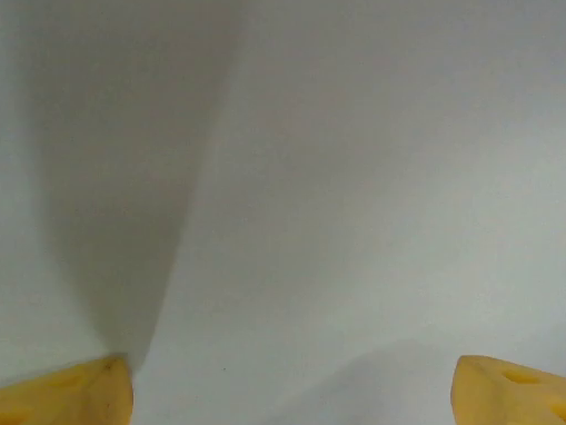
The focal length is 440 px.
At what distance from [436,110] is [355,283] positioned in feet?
0.149

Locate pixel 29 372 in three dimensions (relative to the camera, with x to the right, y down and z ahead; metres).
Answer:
(-0.052, 0.033, 0.089)

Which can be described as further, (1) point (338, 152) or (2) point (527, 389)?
(1) point (338, 152)

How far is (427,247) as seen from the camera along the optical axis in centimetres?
11.3

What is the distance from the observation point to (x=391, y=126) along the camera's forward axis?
9.8 cm

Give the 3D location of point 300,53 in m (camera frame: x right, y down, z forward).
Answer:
(0.003, -0.031, 0.086)

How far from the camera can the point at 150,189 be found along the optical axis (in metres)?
0.085

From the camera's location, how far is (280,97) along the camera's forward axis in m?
0.087

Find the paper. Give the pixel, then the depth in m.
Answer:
(350, 173), 0.098 m

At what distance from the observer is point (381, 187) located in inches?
4.03

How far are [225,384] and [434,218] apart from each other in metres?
0.066

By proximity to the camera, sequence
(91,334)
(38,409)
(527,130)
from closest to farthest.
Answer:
1. (38,409)
2. (91,334)
3. (527,130)

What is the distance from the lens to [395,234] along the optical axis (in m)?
0.108

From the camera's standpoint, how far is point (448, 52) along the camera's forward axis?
0.096m

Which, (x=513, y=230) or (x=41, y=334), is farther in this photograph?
(x=513, y=230)

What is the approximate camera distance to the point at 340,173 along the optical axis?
97 millimetres

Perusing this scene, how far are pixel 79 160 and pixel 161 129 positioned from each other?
0.016 m

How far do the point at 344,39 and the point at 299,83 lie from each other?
1.3cm
